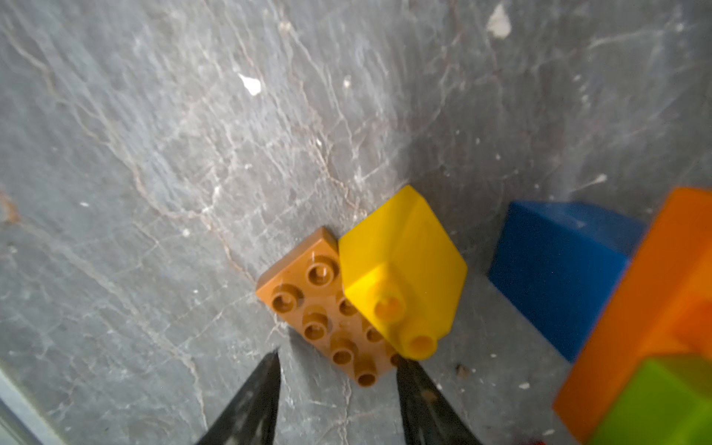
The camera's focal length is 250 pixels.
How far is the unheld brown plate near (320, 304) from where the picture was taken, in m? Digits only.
0.082
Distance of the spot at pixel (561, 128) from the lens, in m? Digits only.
0.080
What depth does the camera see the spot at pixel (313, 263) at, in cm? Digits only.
7.6
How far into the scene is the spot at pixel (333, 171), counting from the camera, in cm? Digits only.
8.1
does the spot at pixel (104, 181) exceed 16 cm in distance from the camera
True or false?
false
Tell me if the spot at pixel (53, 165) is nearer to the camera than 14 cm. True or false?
true
